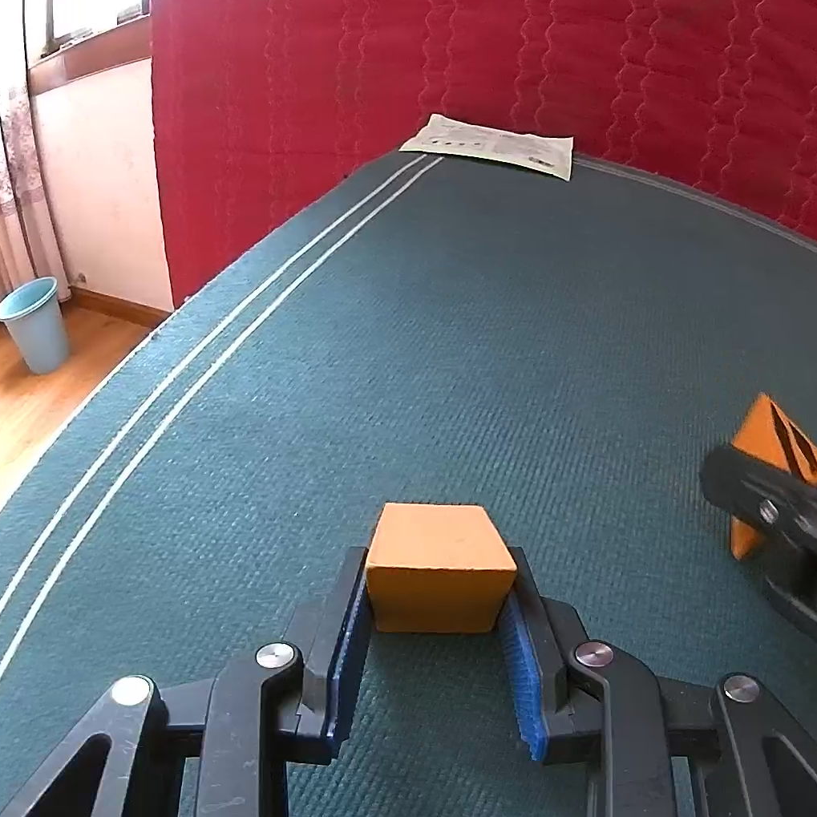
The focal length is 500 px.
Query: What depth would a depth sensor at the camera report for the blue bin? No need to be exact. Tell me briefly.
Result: The blue bin appears at a camera distance of 1000 mm.
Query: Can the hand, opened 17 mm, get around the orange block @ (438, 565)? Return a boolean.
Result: false
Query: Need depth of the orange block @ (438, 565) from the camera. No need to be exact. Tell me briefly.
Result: In this image, the depth of the orange block @ (438, 565) is roughly 99 mm.
